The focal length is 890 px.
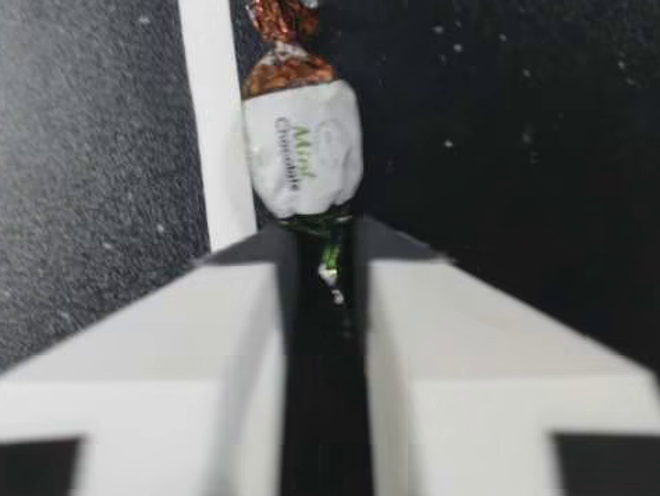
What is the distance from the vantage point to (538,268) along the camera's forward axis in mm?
153

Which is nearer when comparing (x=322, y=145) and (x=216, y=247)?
(x=322, y=145)

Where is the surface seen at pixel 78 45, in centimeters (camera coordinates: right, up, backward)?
(-4.3, 3.5, -15.3)

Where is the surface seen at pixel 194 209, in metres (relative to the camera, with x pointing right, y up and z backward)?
(-0.023, 0.007, -0.153)

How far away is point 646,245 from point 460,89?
0.137 feet

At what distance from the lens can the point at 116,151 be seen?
154 millimetres

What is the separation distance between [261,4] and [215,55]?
1.4 centimetres

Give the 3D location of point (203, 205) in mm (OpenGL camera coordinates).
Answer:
(-22, 7, -153)

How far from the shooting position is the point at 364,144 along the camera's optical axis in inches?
5.96

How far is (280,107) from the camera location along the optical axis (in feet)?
0.438

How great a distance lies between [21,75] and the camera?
15.4cm

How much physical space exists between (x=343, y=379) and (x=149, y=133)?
0.179 feet

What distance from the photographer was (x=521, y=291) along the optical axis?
0.153m

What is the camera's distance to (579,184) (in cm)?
15.2

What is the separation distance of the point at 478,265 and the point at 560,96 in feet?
0.104

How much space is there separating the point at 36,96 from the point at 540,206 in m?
0.089

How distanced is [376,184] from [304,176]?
0.069 feet

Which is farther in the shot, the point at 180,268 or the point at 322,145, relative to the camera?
the point at 180,268

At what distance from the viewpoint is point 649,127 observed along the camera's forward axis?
0.151 m

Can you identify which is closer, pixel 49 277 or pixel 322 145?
pixel 322 145

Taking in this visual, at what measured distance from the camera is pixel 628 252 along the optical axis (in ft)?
0.501
